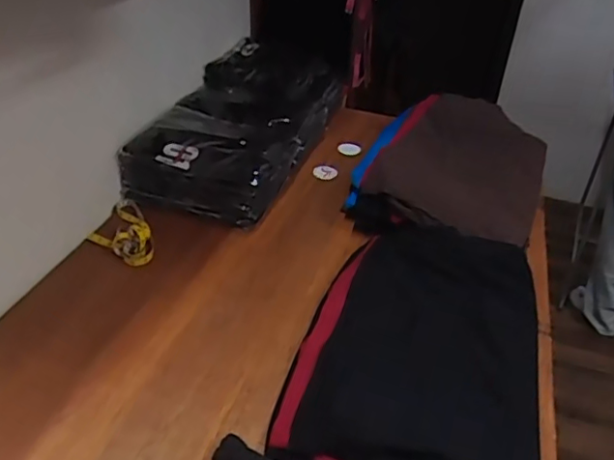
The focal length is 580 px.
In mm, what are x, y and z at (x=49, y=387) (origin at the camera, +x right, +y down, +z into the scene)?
(-380, 233, 870)

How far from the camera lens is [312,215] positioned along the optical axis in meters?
1.245

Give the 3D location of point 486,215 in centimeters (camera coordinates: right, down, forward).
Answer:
(39.4, -3.3, 124.9)

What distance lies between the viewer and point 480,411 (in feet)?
2.814

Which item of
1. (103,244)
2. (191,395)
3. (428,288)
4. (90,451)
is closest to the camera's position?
(90,451)

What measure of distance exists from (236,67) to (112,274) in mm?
677

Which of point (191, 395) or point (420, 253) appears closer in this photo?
point (191, 395)

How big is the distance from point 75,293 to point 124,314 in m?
0.095

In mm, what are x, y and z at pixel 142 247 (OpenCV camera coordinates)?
(-314, 34, 1119)

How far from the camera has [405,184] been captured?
3.768 ft

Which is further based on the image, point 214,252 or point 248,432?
point 214,252

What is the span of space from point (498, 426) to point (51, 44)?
112.2cm

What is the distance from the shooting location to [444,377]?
890 mm

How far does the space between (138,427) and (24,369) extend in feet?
0.681

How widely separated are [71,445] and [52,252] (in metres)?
0.541

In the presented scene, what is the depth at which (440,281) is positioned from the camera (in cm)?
100.0

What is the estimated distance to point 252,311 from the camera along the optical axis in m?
1.037

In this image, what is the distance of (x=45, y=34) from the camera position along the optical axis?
1206 mm

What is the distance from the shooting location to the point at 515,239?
4.342 feet

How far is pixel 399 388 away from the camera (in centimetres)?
87.8

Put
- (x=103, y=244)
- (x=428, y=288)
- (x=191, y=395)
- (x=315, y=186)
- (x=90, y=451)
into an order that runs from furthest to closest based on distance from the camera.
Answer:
(x=315, y=186) → (x=103, y=244) → (x=428, y=288) → (x=191, y=395) → (x=90, y=451)

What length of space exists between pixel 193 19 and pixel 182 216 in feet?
1.783

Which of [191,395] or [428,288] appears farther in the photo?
[428,288]
